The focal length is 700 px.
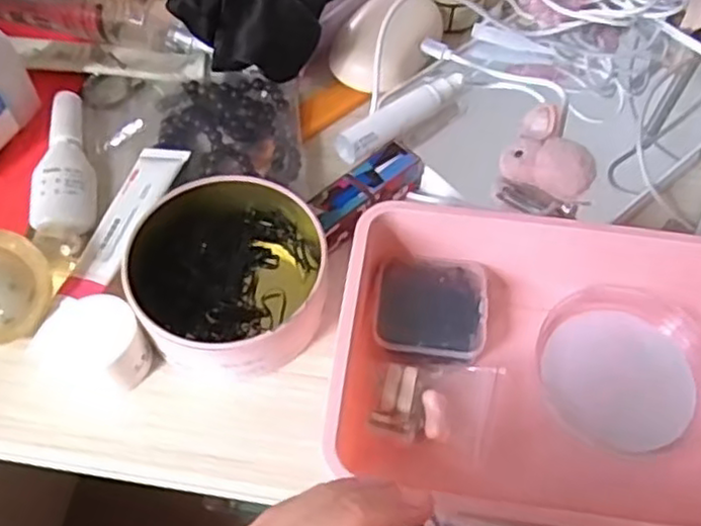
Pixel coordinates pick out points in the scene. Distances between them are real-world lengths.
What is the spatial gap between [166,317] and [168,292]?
0.044 feet

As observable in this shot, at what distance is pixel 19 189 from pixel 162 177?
0.288ft

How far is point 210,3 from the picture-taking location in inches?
15.52

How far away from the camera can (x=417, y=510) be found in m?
0.176

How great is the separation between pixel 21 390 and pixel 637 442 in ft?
0.954

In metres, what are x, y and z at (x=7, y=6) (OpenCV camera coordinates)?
(-0.222, -0.166, 0.451)

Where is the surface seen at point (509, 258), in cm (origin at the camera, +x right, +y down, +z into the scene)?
(8.4, -0.2, 36.8)

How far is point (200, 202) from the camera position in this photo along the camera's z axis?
14.57 inches

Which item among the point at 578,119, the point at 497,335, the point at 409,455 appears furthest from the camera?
the point at 578,119

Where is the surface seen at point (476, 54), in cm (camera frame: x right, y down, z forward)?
(8.3, -13.7, 45.8)

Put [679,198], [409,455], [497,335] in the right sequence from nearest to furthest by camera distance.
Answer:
[409,455] < [497,335] < [679,198]

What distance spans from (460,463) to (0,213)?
28.2 centimetres

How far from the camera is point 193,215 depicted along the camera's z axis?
0.367 m

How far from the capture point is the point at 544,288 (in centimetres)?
36.9

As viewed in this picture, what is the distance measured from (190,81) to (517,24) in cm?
22.0

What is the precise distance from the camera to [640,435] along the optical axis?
0.326 m

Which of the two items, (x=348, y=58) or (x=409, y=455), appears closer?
(x=409, y=455)

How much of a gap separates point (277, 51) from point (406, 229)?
0.123 metres

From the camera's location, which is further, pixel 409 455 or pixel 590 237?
pixel 590 237

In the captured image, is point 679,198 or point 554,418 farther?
point 679,198

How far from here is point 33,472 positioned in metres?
0.656

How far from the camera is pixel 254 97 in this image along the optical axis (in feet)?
1.398

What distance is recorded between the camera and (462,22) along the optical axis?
47.3 cm
